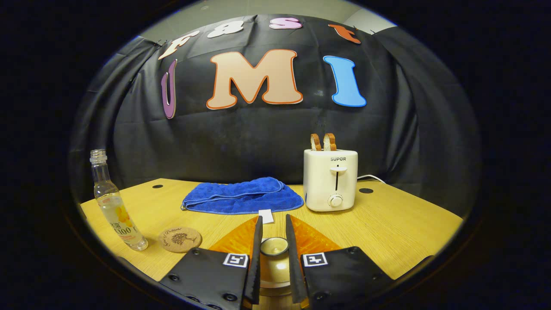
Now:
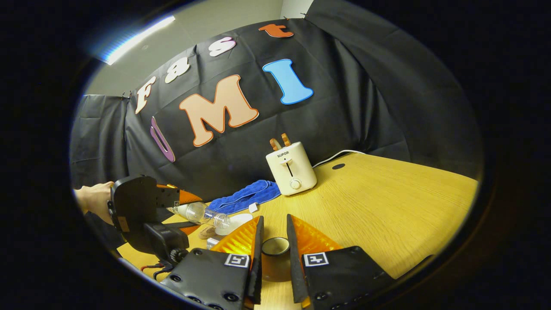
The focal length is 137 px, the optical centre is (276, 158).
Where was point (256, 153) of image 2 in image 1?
[280, 143]
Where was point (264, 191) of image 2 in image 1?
[277, 194]
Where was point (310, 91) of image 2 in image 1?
[363, 101]
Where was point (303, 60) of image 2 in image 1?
[365, 68]
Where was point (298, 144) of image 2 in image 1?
[355, 153]
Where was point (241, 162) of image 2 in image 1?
[255, 147]
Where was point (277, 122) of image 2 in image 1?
[318, 118]
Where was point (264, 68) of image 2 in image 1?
[325, 58]
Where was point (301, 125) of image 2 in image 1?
[343, 132]
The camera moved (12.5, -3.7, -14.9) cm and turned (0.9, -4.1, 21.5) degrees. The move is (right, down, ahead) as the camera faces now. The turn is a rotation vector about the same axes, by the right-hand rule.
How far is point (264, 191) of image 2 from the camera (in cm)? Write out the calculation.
Match in image 1: (277, 194)
Lens distortion: too large to triangulate
Depth by eye: about 54.8 cm
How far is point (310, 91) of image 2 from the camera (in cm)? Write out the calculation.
Match in image 1: (363, 101)
Lens distortion: too large to triangulate
Depth by eye: about 62.8 cm
